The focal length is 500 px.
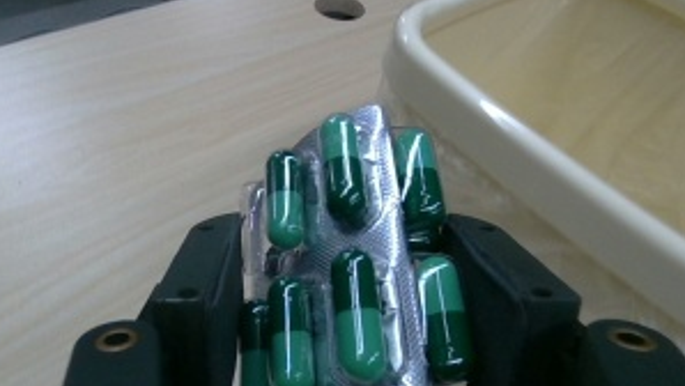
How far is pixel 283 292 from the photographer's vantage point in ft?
0.281

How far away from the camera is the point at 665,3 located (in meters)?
0.242

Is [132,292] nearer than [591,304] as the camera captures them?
No

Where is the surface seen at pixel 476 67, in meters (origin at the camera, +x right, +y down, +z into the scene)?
(0.064, -0.060, 0.249)

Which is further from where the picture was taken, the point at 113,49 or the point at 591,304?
the point at 113,49

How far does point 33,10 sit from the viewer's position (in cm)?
154.4

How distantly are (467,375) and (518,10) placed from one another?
203 mm

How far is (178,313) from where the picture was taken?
7.0cm

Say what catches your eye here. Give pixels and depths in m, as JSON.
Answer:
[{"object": "pill pack", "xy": [345, 267], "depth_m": 0.085}]

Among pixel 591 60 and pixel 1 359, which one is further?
pixel 591 60

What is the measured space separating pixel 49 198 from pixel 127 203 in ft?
0.153

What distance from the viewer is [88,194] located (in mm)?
294

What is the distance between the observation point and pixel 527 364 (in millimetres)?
74

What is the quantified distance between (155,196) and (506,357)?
26.8 cm

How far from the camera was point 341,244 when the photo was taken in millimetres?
92

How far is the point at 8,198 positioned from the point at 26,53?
15.4 centimetres

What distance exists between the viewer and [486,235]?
3.68 inches

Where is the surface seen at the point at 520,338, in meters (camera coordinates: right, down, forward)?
(0.026, 0.021, 0.073)
